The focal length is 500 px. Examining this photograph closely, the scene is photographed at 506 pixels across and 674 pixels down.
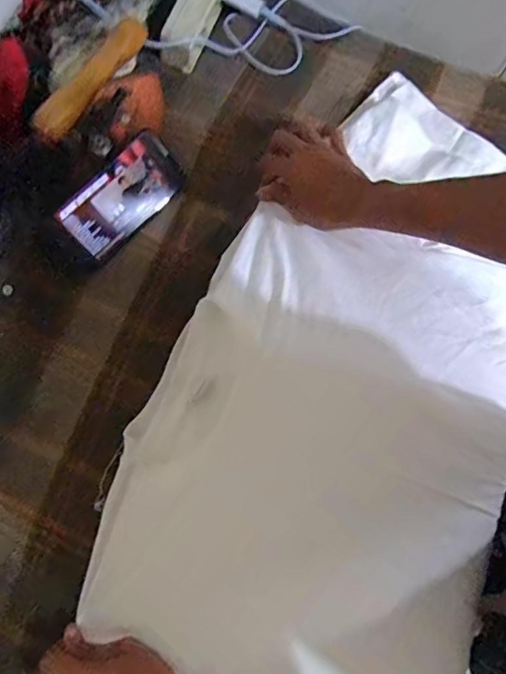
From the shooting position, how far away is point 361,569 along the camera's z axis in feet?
1.71

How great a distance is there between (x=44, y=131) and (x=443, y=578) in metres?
0.61

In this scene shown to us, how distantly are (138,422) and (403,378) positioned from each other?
28.9 cm

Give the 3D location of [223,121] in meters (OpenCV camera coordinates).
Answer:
(-0.039, -0.280, 0.651)

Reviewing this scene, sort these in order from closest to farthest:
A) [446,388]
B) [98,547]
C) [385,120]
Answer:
[98,547] < [446,388] < [385,120]

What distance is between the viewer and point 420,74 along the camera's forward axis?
2.126ft

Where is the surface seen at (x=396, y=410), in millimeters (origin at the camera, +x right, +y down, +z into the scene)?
(157, 80, 553)

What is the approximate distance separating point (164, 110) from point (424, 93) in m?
0.33

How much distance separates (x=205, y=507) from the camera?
0.52 m

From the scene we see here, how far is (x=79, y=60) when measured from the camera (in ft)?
1.88

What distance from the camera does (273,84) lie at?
0.67 meters

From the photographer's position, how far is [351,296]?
22.50 inches

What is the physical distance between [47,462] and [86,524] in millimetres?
77

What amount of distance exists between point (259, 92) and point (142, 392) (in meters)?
0.42

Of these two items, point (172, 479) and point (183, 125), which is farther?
point (183, 125)

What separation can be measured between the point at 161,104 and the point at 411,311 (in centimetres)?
40.0

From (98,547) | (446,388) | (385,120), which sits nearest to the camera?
(98,547)

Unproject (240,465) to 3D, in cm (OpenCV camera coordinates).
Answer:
(-1.3, 13.6, 53.8)

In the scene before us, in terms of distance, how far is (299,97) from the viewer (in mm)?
675

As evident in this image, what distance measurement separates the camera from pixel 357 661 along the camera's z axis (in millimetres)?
488

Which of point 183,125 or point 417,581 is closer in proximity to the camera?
point 417,581

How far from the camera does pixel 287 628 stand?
0.50 m

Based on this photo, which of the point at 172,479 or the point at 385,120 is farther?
the point at 385,120
